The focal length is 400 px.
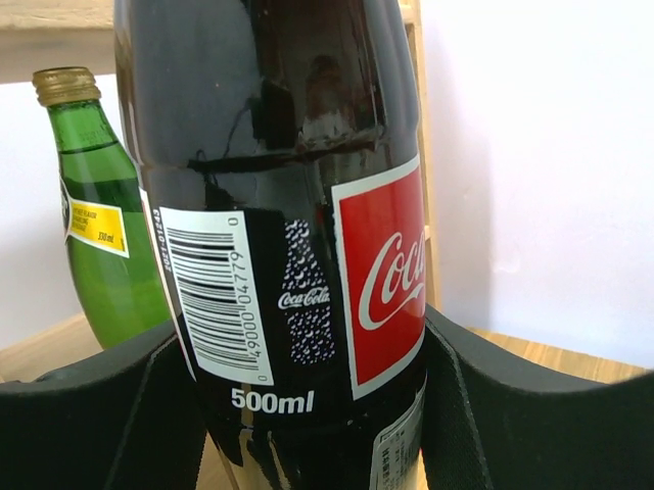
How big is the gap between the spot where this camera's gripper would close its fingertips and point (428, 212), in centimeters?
31.1

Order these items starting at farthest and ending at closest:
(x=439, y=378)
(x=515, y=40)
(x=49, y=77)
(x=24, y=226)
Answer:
1. (x=515, y=40)
2. (x=24, y=226)
3. (x=49, y=77)
4. (x=439, y=378)

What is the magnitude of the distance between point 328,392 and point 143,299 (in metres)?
0.177

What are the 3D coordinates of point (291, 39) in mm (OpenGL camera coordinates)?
(-6, 31, -59)

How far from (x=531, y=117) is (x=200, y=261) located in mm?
540

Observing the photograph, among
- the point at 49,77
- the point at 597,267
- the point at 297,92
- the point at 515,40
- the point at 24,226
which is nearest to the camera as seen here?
the point at 297,92

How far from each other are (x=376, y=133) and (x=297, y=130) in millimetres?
15

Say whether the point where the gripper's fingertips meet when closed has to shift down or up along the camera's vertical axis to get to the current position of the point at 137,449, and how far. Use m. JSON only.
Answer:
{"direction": "down", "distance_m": 0.020}

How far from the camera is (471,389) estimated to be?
0.073m

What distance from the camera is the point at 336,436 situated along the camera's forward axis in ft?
0.270

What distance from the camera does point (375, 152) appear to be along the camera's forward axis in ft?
0.227

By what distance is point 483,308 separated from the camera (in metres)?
0.643

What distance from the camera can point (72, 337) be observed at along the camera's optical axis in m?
0.332

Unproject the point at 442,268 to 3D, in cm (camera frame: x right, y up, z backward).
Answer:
(18.8, -3.2, -66.4)

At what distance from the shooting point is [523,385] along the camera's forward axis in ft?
0.208

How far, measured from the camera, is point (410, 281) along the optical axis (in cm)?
8.2

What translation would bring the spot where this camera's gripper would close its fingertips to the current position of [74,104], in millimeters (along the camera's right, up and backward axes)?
(-122, 92, -50)

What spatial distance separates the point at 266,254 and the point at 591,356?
0.583 meters

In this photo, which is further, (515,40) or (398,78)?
(515,40)

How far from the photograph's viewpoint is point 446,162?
0.593 metres

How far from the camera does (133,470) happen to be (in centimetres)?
7.6

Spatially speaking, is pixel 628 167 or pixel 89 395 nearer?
pixel 89 395

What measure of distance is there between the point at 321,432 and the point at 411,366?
0.079 feet

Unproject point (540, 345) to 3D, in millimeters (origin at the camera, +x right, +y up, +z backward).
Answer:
(290, -132, -547)

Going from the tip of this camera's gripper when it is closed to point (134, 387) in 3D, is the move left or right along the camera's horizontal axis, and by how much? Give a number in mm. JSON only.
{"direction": "left", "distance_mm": 31}

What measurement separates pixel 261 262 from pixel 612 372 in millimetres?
564
